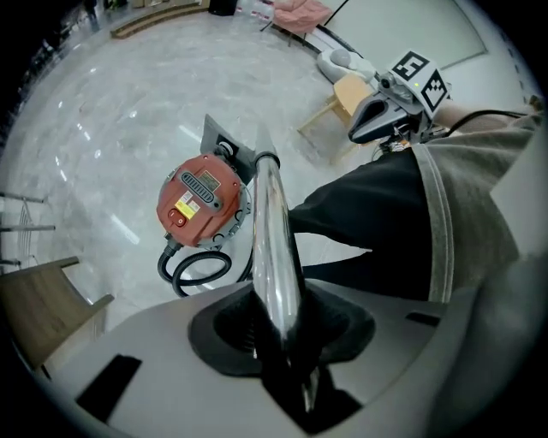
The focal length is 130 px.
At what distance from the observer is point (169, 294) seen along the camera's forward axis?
1.927 feet

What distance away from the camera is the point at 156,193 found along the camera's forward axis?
590mm

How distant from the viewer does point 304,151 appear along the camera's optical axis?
0.979 metres

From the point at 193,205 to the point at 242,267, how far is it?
0.565 metres

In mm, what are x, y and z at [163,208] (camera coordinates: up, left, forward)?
(28, 318, 299)

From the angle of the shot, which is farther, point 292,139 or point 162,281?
point 292,139

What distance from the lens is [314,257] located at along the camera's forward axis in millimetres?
976

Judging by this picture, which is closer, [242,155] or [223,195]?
[223,195]

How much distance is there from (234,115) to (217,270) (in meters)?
1.071

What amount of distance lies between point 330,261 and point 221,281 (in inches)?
33.87

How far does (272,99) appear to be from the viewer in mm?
891

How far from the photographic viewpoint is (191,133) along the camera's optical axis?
26.13 inches

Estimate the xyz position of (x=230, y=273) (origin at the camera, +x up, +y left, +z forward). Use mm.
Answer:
(-342, 282, 740)

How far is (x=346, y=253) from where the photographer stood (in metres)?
1.119

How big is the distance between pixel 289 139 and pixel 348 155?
70.3 cm

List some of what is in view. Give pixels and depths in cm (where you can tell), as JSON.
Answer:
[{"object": "vacuum", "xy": [202, 198], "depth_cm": 30.1}, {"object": "shiny metal tube", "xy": [271, 231]}]

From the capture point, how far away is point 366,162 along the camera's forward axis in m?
1.329

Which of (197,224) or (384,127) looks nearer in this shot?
(384,127)
